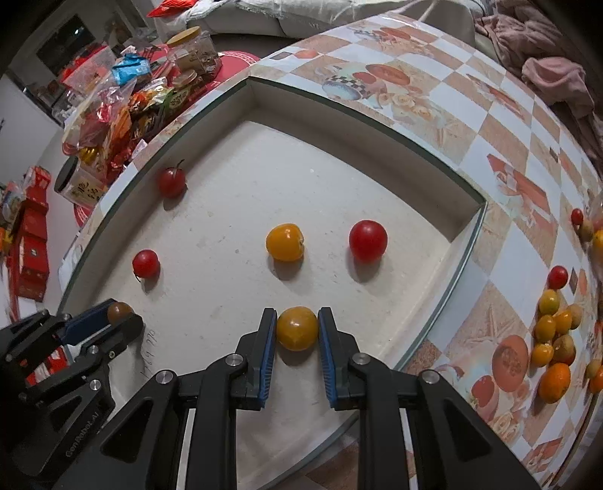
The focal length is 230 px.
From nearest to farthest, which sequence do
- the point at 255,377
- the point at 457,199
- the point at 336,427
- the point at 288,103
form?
the point at 255,377 → the point at 336,427 → the point at 457,199 → the point at 288,103

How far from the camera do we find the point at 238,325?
13.4 centimetres

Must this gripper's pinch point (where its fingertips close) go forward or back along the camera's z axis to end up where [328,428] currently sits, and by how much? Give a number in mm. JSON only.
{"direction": "back", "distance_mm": 33}

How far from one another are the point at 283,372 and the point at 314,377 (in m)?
0.018

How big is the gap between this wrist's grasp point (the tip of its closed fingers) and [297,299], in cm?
1.3

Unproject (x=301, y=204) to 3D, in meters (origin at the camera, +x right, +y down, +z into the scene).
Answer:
(0.004, -0.035, 0.150)

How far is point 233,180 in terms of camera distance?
16.3cm

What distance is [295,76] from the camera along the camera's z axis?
7.65 inches

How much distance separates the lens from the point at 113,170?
1.338ft

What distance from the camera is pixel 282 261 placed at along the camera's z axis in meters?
0.132

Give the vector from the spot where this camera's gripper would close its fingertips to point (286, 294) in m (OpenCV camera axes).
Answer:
(-0.006, -0.014, 0.006)

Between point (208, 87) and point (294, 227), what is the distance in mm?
662

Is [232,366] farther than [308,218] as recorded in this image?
No

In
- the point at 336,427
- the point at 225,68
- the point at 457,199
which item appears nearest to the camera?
the point at 336,427

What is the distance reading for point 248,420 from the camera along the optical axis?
0.117m

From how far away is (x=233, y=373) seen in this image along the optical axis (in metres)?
0.068

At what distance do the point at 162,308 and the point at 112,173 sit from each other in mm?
513

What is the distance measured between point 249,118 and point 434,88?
0.677 feet

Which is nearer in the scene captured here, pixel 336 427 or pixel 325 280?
pixel 336 427

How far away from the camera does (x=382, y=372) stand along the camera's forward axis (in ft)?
0.216

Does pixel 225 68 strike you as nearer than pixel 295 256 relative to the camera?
No

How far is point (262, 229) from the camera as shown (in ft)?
0.488

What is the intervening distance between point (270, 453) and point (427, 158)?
8.40 inches

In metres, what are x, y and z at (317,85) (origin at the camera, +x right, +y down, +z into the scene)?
(0.021, -0.173, 0.186)

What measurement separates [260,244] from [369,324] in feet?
0.270

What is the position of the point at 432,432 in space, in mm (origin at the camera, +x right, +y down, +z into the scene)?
(37, 48, 41)

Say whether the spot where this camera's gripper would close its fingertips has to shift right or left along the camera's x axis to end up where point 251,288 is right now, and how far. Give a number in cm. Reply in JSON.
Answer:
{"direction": "left", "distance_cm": 2.8}
